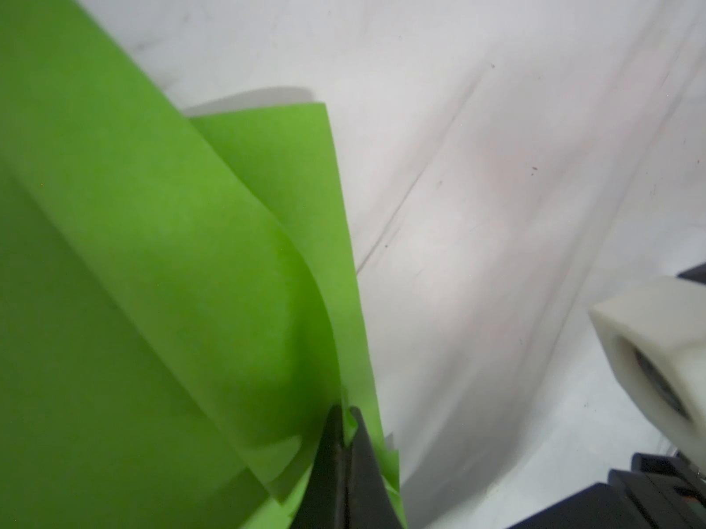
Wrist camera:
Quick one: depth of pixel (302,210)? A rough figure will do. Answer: Around 8 cm
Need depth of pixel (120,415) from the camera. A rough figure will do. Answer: Around 7 cm
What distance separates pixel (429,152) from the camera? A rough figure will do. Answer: Around 10 cm
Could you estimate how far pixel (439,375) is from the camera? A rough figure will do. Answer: Around 12 cm
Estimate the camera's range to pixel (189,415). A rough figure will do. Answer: Around 8 cm
